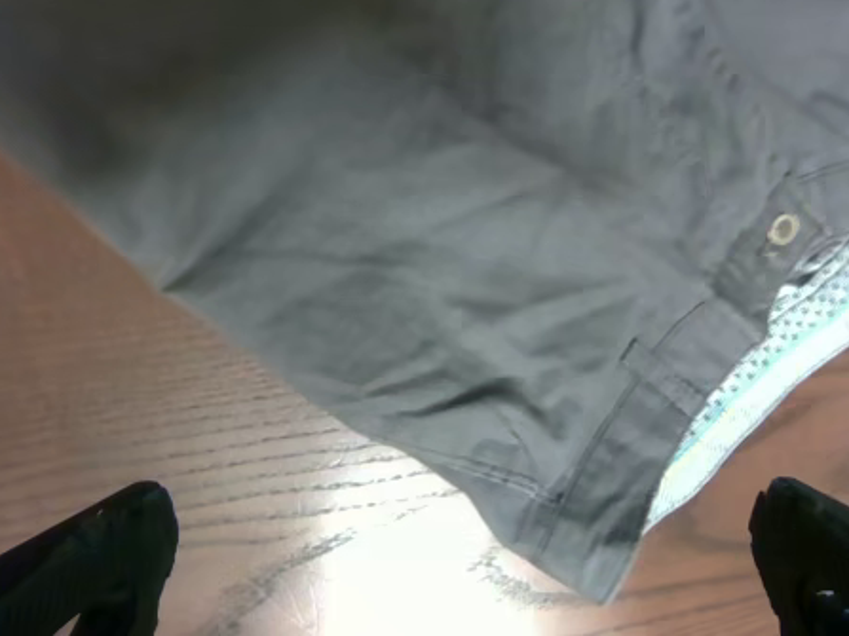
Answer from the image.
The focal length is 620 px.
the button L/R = right
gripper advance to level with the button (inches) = 7
